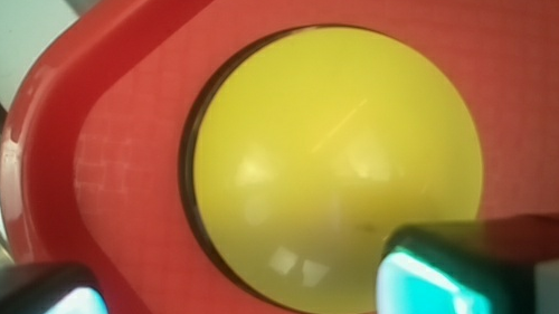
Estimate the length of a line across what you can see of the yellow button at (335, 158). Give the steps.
Real span ≈ 6.7 cm
Endpoints: (223, 262), (435, 67)
Span in pixels = √((435 − 223)² + (262 − 67)²) = 288 px
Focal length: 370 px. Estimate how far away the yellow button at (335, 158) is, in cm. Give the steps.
Depth = focal length × real span ÷ span in pixels = 370 × 6.7 ÷ 288 = 8.6 cm
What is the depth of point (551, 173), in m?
0.116
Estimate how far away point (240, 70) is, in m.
0.087
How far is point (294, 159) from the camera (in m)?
0.083
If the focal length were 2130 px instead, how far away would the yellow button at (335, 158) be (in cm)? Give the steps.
Depth = focal length × real span ÷ span in pixels = 2130 × 6.7 ÷ 288 = 49.6 cm
